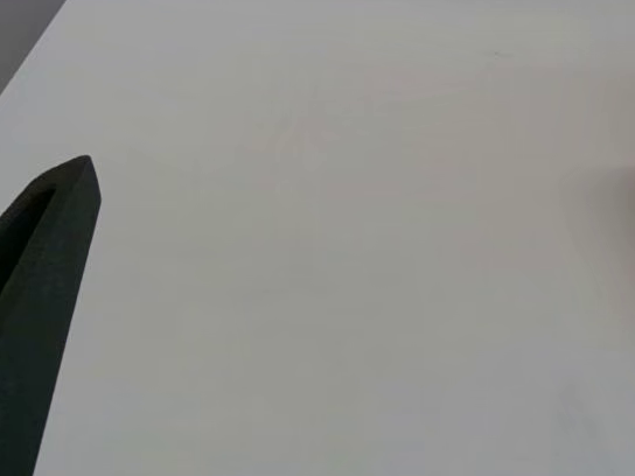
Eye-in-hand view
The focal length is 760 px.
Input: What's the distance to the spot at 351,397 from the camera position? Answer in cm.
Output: 35.4
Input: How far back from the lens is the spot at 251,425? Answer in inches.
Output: 13.5
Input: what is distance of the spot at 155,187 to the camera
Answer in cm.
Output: 46.7
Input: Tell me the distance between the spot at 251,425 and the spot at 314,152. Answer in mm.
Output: 211
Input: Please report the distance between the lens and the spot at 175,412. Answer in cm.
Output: 34.7
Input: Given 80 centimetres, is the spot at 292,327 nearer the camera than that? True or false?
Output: true
